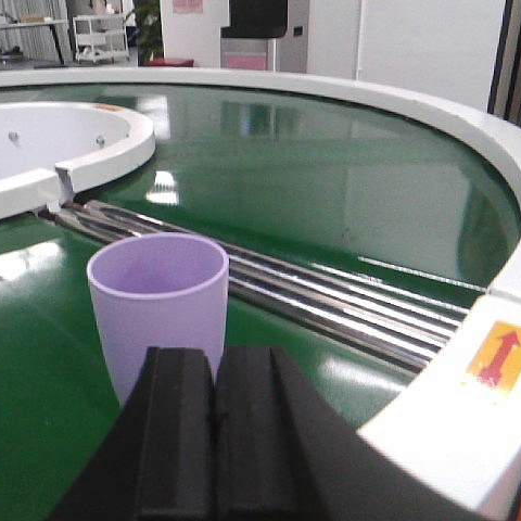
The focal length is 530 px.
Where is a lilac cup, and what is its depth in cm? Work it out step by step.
Pixel: (159, 309)
Edge pixels: (98, 327), (227, 298)
Span in pixels = √((227 − 98)² + (327 − 298)²) = 132 px
Actual span ≈ 7.0 cm
Distance = focal length × actual span ÷ span in pixels = 530 × 7.0 ÷ 132 = 28.1 cm
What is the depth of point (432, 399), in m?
0.273
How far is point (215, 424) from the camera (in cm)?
12.3
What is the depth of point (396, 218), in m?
0.580
